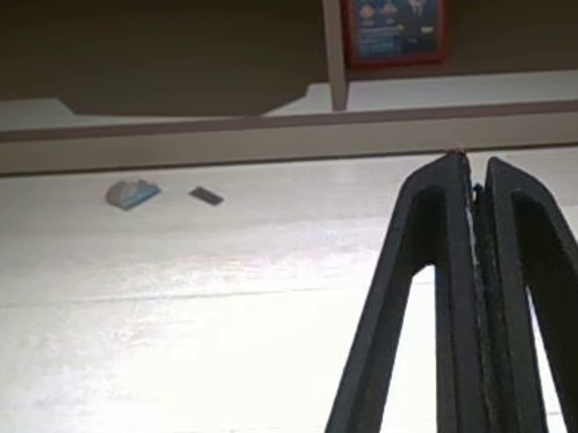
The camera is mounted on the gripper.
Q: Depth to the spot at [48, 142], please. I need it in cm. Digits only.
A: 129
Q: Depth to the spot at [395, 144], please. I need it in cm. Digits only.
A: 127
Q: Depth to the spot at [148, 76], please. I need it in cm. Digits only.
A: 135
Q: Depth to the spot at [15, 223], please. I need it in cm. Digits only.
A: 125
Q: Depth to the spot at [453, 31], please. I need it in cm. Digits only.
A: 137
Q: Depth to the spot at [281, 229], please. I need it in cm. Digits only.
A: 118
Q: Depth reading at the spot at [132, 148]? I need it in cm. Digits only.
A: 129
